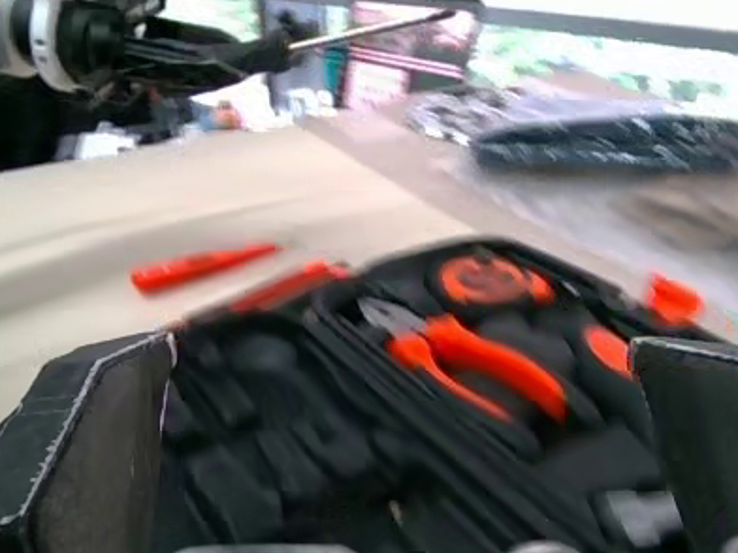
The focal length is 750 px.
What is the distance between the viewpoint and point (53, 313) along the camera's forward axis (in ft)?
1.482

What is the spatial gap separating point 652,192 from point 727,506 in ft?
1.661

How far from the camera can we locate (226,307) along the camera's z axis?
425mm

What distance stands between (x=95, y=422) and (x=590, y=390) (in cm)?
28.5

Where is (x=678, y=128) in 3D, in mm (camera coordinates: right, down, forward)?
(235, -112, 578)

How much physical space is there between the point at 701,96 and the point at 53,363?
41.86 inches

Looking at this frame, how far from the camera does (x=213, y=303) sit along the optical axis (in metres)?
0.460

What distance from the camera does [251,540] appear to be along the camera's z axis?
0.263m

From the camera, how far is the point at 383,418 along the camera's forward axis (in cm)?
31.7

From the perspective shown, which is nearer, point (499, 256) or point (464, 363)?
point (464, 363)

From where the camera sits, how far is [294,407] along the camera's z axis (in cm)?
33.2

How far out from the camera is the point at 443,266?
17.01 inches

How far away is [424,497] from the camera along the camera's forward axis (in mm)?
277

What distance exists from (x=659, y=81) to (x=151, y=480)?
107.2 centimetres

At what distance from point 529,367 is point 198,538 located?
0.159 metres

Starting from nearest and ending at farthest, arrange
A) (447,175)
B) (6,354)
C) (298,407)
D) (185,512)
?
1. (185,512)
2. (298,407)
3. (6,354)
4. (447,175)

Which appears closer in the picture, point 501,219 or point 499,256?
point 499,256

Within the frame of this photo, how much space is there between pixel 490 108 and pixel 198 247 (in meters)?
0.413

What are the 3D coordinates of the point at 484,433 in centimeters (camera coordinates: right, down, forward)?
(4.6, 6.2, 29.3)

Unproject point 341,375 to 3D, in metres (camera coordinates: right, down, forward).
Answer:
(-0.012, 0.045, 0.342)

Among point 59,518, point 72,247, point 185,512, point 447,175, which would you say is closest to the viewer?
point 59,518

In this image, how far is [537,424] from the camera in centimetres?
31.2
